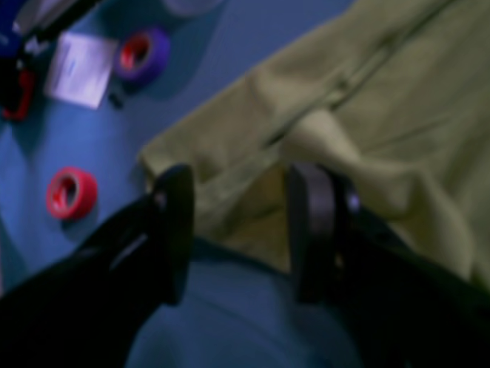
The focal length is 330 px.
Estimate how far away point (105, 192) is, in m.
0.284
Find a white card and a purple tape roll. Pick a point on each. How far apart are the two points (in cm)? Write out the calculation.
White card: at (82, 63), depth ≈ 32.9 cm
Purple tape roll: at (144, 51), depth ≈ 29.5 cm
Gap across the image ≈ 7.4 cm
Depth gap = 32.9 - 29.5 = 3.4 cm
Total distance = √(gap across the image² + depth gap²) = √(7.4² + 3.4²) = 8.1 cm
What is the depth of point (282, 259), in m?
0.204
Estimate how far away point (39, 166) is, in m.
0.325
